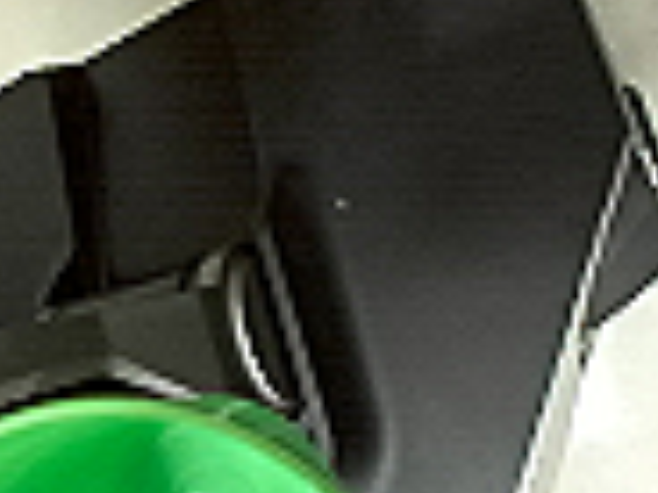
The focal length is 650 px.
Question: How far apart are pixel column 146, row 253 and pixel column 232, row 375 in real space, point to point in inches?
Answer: 8.4 in

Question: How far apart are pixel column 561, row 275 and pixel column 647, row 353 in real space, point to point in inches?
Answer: 12.7 in

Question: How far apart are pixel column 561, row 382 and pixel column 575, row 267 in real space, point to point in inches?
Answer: 2.7 in

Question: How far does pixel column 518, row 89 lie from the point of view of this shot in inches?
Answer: 16.4 in

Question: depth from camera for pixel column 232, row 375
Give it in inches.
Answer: 14.6 in

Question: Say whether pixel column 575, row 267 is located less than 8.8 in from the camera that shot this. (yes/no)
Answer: no

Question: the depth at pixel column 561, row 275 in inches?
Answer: 15.7 in

